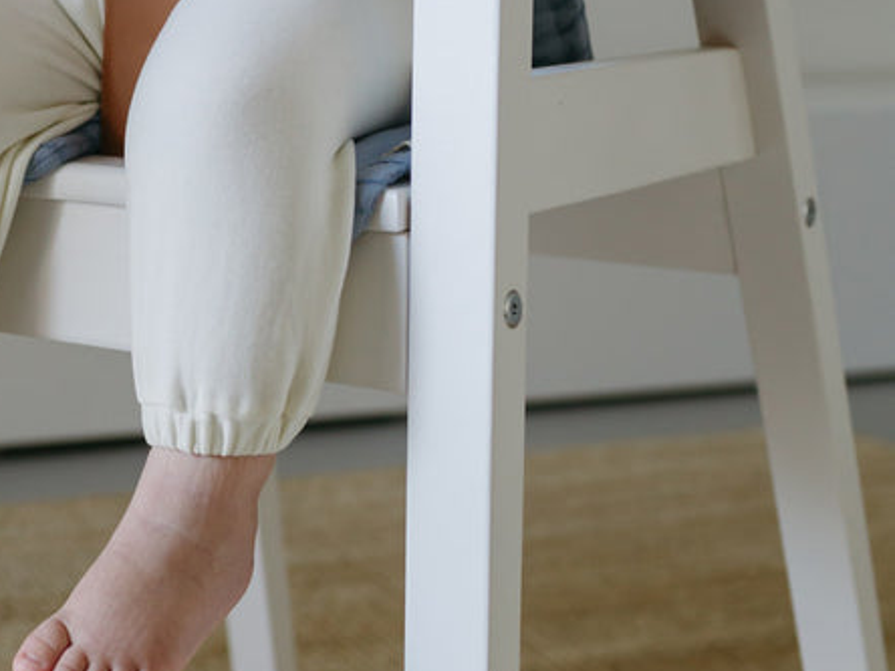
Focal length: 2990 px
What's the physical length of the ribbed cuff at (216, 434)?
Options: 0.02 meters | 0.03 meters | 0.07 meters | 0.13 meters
0.07 meters

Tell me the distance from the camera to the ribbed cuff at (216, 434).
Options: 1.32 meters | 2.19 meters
1.32 meters

